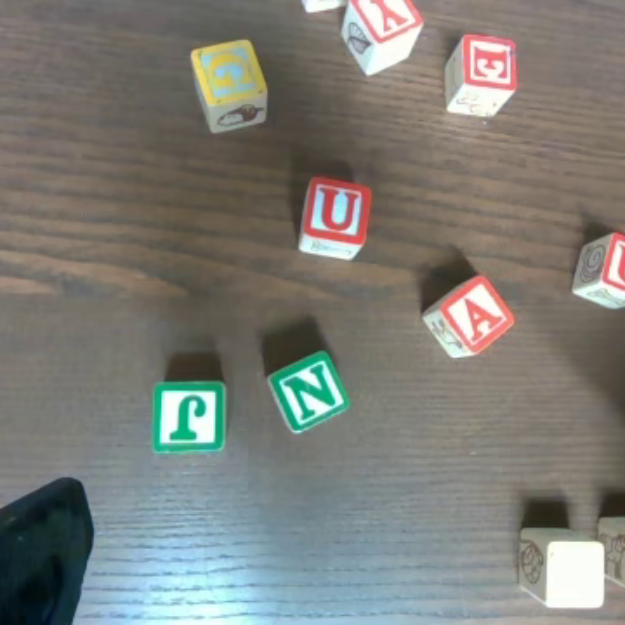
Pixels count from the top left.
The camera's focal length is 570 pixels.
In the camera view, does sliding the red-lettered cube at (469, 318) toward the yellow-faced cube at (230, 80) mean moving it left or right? left
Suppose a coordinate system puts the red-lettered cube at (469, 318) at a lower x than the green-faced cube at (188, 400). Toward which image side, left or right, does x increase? left
